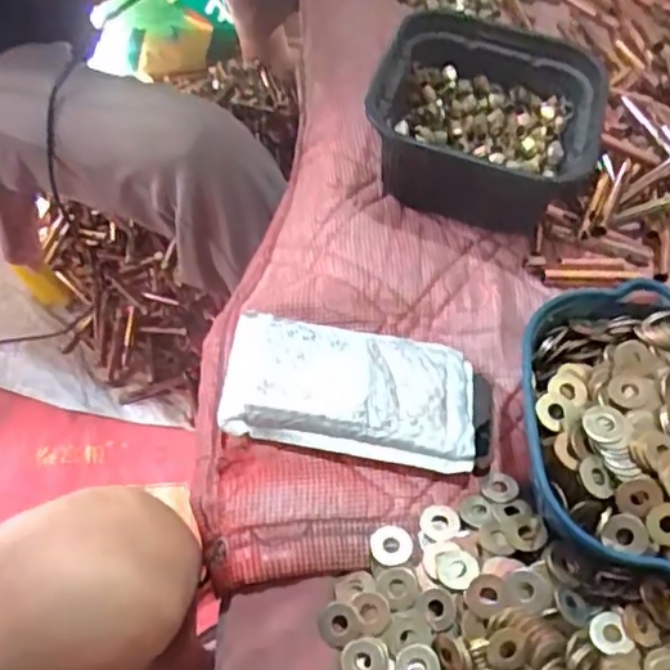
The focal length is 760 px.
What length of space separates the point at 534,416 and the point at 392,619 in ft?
0.485

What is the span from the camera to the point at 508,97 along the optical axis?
2.122ft

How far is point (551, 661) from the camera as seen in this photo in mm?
402

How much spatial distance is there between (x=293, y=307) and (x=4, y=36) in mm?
424

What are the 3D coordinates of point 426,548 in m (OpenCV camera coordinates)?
(0.056, 0.131, 0.457)

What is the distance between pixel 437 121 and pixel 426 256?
131mm

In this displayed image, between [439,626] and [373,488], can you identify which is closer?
[439,626]

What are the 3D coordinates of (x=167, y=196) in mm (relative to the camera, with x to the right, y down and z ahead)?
(-157, -130, 732)

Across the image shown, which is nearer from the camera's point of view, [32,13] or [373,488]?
[373,488]

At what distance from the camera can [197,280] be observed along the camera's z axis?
843 mm

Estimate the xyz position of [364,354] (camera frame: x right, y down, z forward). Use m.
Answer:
(0.020, 0.013, 0.512)

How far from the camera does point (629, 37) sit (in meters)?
0.824

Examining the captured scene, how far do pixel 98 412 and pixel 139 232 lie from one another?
24.7 cm

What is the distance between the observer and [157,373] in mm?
1047

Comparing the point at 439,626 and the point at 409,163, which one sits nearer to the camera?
the point at 439,626

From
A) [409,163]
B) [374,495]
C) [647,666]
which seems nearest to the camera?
[647,666]

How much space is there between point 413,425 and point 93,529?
20.5 cm

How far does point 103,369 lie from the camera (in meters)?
1.022

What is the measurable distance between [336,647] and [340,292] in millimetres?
244

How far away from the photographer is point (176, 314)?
1.030m

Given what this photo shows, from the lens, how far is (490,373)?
0.547 meters

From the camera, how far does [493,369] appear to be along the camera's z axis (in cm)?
54.9

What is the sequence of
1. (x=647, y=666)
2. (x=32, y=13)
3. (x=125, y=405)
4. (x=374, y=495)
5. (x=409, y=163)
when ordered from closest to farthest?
1. (x=647, y=666)
2. (x=374, y=495)
3. (x=409, y=163)
4. (x=32, y=13)
5. (x=125, y=405)
